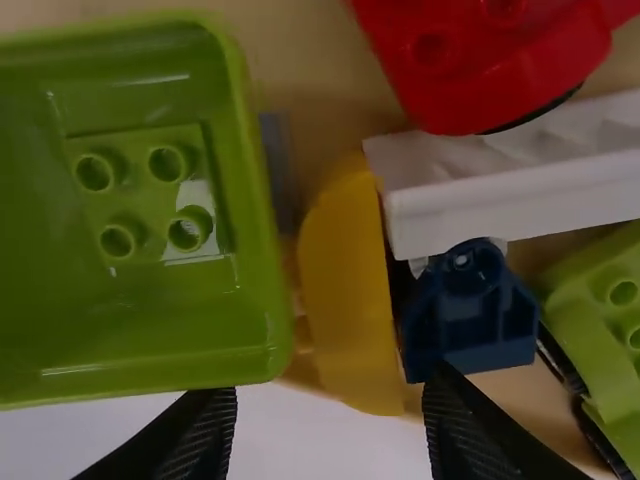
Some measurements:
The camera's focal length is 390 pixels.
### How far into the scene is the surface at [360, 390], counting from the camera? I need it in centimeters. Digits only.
9.9

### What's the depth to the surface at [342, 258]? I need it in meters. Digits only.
0.086

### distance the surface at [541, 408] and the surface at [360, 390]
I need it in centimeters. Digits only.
8.2

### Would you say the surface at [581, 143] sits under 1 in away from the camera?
no

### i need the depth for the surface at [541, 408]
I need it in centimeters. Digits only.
13.9

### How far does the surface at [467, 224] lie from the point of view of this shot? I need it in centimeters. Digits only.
7.9

